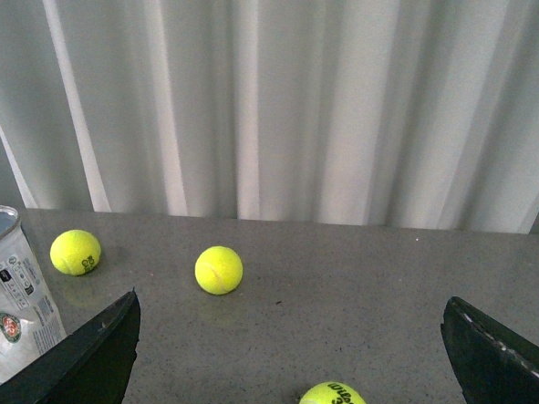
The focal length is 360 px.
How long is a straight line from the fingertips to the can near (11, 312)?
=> about 238 mm
